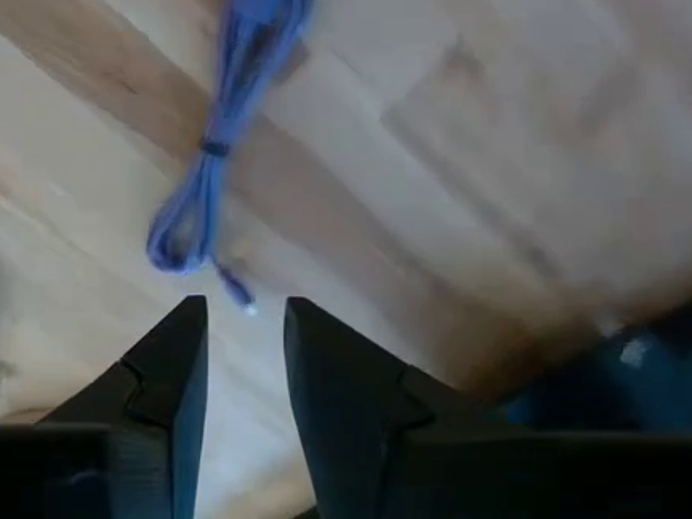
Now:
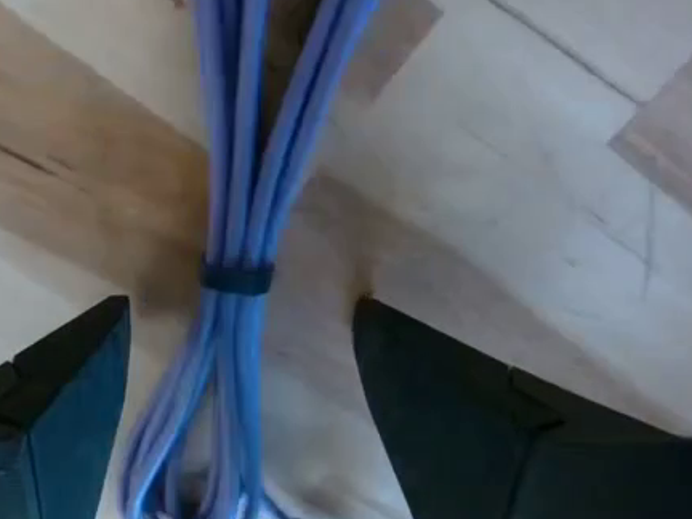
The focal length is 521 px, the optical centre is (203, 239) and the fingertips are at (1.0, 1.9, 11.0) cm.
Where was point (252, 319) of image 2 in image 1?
[223, 170]
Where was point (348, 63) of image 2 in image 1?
[274, 69]
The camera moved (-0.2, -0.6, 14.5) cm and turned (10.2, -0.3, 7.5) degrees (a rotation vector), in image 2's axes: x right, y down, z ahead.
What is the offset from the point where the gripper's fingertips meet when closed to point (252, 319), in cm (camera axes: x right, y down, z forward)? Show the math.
Same point in image 1: (223, 170)
Lens distortion: small
Without the rotation = (223, 170) rotated by (-10.2, 0.3, -7.5) degrees = (223, 261)
Parallax in y = 261 - 319 = -58 px
Pixels from centre = 261 - 239 = 22 px
Depth = (focal length × move down - pixels from centre × move ahead) / parallax = (521 × (-0.6) - 22 × 14.5) / (-58) = (-312.6 - 319) / (-58) = -631.6 / (-58) = 10.9 cm
Right of the camera = (x - centre x) × depth / focal length = (252 - 203) × 10.9 / 521 = 1.0 cm
Down from the camera = (y - centre y) × depth / focal length = (319 - 239) × 10.9 / 521 = 1.7 cm
Offset = (right, down, depth) - fingertips = (1.0, 1.7, 10.9) - (1.0, 1.9, 11.0) = (0.0, -0.2, -0.1) cm
Would closing now pinch that exact spot? yes
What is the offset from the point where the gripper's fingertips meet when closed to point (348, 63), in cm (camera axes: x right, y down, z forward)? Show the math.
Same point in image 1: (274, 69)
Lens distortion: small
Without the rotation = (274, 69) rotated by (-10.2, 0.3, -7.5) degrees = (258, 159)
Parallax in y = 159 - 63 = 96 px
Pixels from centre = 159 - 239 = -80 px
Depth = (focal length × move down - pixels from centre × move ahead) / parallax = (521 × (-0.6) - (-80) × 14.5) / 96 = (-312.6 - (-1160)) / 96 = 847.4 / 96 = 8.8 cm
Right of the camera = (x - centre x) × depth / focal length = (348 - 203) × 8.8 / 521 = 2.4 cm
Down from the camera = (y - centre y) × depth / focal length = (63 - 239) × 8.8 / 521 = -3.0 cm
Offset = (right, down, depth) - fingertips = (2.4, -3.0, 8.8) - (1.0, 1.9, 11.0) = (1.4, -4.9, -2.2) cm
Would closing now pinch that exact spot? no
